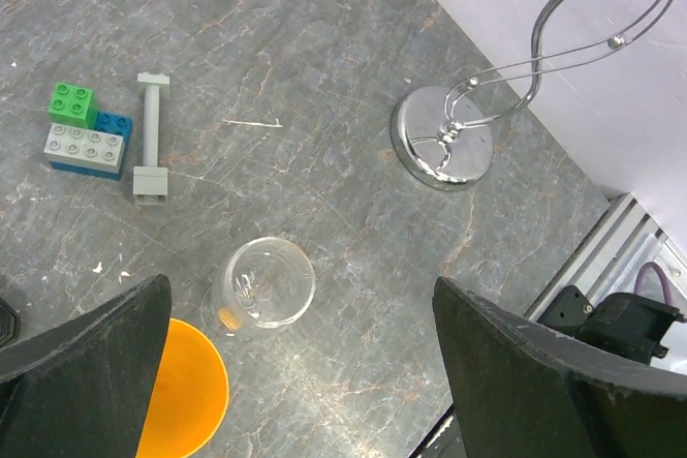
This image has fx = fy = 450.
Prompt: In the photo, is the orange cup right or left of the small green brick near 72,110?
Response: right

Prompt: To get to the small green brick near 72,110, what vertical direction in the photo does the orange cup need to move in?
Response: up

